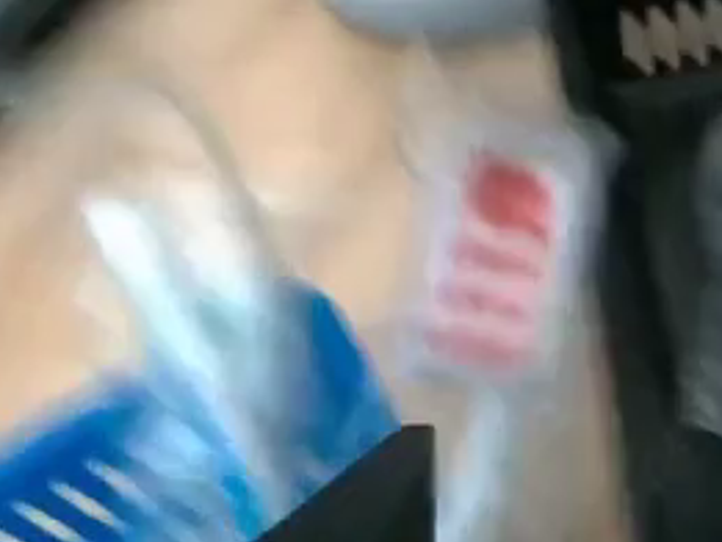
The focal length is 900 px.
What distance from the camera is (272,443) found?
0.418 ft

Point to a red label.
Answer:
(491, 269)

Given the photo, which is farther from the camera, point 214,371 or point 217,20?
point 217,20

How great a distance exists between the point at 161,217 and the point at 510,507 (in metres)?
0.094

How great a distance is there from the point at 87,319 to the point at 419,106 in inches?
4.08

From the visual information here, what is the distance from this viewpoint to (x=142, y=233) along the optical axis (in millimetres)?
128

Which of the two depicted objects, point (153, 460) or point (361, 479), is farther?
point (153, 460)

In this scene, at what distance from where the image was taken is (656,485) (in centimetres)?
12.1

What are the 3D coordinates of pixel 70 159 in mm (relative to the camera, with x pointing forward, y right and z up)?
(275, -83, 32)

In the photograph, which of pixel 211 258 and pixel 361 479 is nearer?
pixel 361 479

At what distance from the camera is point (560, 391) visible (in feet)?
0.625

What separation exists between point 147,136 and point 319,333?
14.7cm

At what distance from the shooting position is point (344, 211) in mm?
235

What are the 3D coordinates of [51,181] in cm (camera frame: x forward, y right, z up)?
(27.3, -8.8, 2.5)

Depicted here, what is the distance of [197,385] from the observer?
125mm

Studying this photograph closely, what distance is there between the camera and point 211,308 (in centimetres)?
13.3

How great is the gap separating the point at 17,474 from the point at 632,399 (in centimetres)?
9.9

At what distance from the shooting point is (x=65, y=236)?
259 millimetres
